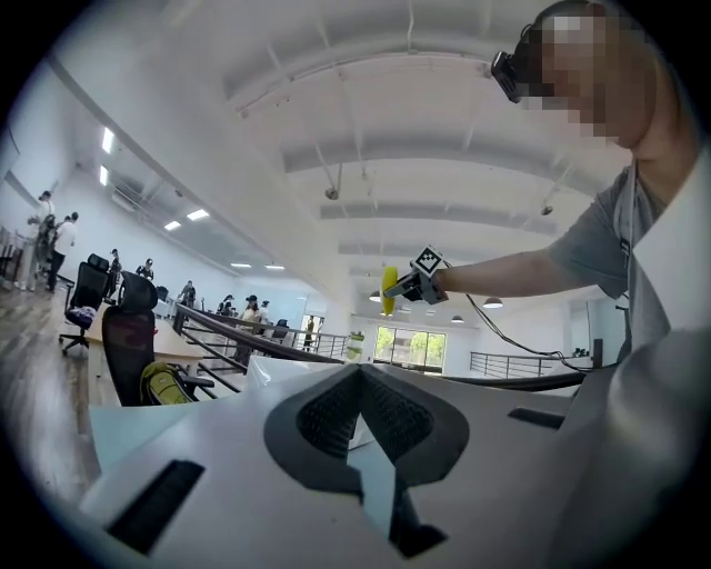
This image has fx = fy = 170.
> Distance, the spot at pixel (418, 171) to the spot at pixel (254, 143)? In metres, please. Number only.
2.57
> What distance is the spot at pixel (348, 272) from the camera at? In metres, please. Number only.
6.29
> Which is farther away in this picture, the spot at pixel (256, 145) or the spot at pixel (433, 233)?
spot at pixel (433, 233)
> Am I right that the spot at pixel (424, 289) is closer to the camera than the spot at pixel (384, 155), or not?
Yes
